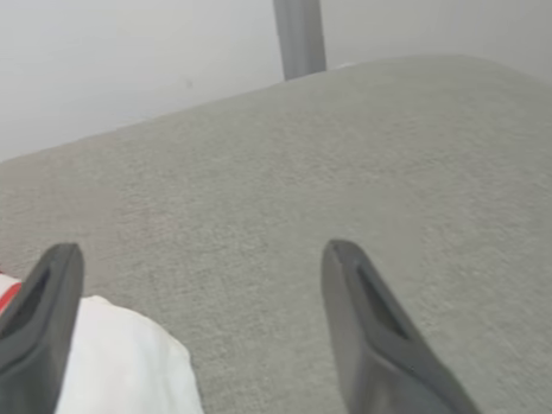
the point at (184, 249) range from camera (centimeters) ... 28.6
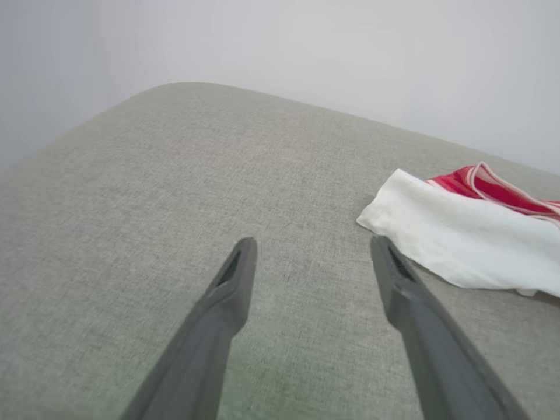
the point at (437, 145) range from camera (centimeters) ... 31.8
